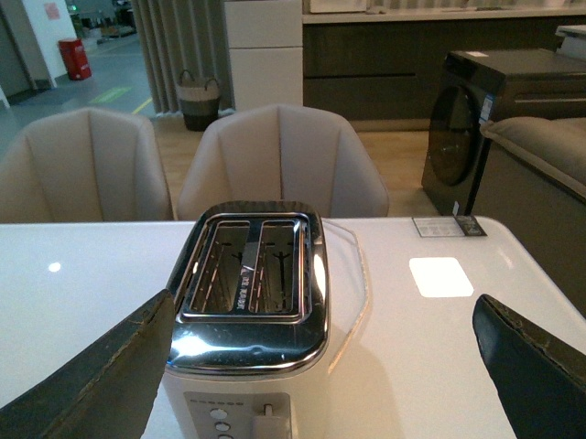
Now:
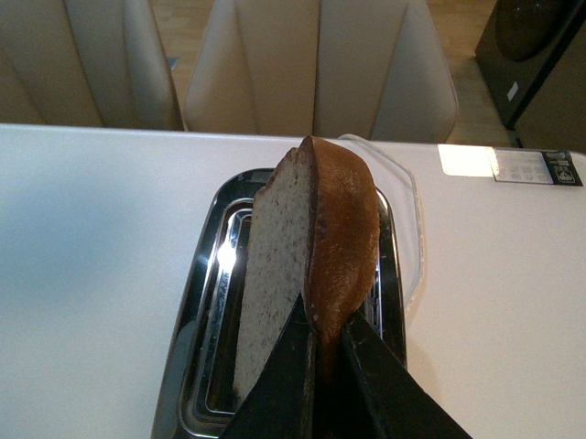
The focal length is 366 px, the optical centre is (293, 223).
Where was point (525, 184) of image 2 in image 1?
[444, 238]
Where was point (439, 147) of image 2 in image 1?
[376, 220]
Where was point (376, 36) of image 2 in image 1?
[321, 152]
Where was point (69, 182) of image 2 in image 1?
[80, 257]
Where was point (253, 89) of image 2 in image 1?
[231, 194]
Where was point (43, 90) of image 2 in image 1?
[62, 207]
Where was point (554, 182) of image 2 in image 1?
[465, 235]
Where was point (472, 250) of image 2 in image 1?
[407, 282]
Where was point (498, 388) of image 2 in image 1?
[438, 376]
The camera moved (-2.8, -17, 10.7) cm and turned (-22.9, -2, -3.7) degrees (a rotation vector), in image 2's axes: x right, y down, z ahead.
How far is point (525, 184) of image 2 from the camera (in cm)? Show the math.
Same point in image 1: (444, 238)
Lens distortion: small
Without the rotation = (444, 238) rotated by (22.9, 2, 3.7) degrees = (473, 96)
Disparity in y = 96 - 184 = -88 px
Pixels from centre = 96 - 223 = -127 px
Depth = (focal length · move down - pixels from centre · move ahead) / disparity = (366 · (-17) - (-127) · 10.7) / (-88) = (-6222 - (-1358.9)) / (-88) = -4863.1 / (-88) = 55.3 cm
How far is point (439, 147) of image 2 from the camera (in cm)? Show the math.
Same point in image 1: (376, 220)
Lens distortion: small
Without the rotation = (376, 220) rotated by (22.9, 2, 3.7) degrees = (403, 71)
Disparity in y = 71 - 147 = -76 px
Pixels from centre = 71 - 223 = -152 px
Depth = (focal length · move down - pixels from centre · move ahead) / disparity = (366 · (-17) - (-152) · 10.7) / (-76) = (-6222 - (-1626.4)) / (-76) = -4595.6 / (-76) = 60.5 cm
